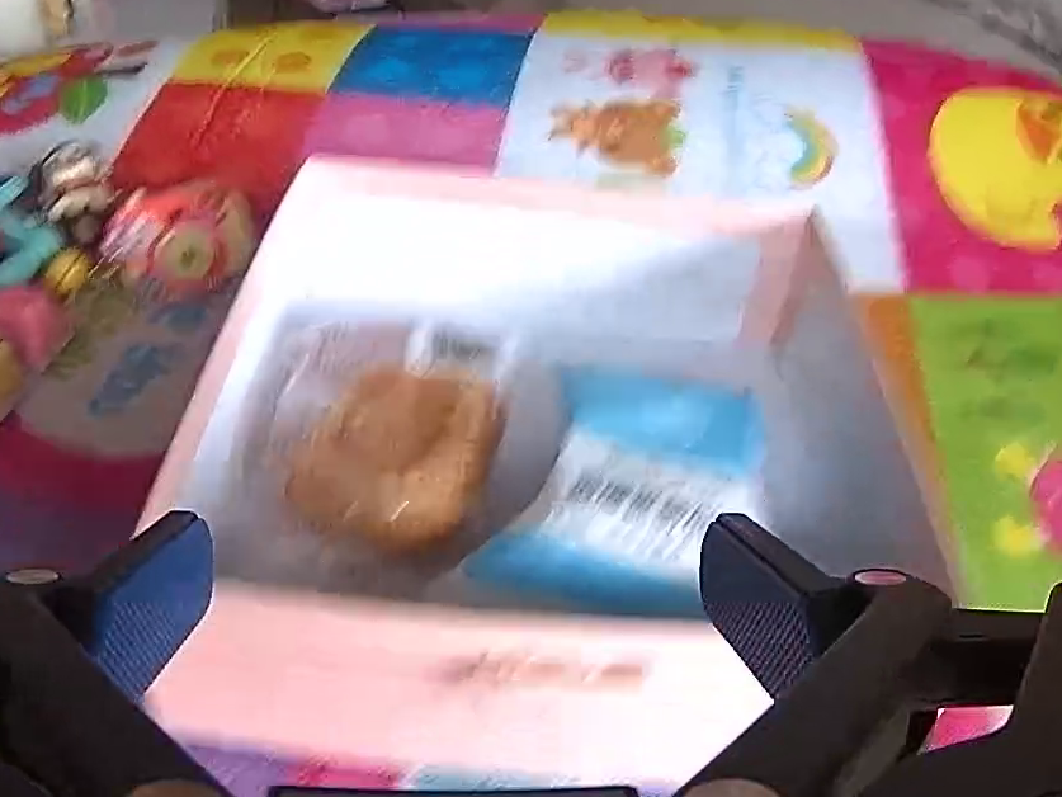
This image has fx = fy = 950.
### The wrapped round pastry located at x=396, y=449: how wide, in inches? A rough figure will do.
About 2in.

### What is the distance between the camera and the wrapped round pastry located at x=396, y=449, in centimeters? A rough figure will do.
About 27cm from the camera.

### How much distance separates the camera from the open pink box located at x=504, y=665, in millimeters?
Roughly 186mm from the viewpoint.

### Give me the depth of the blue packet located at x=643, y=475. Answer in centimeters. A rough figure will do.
Roughly 25cm from the viewpoint.

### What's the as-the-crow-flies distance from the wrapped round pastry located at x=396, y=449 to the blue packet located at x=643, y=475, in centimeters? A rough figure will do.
Around 7cm.

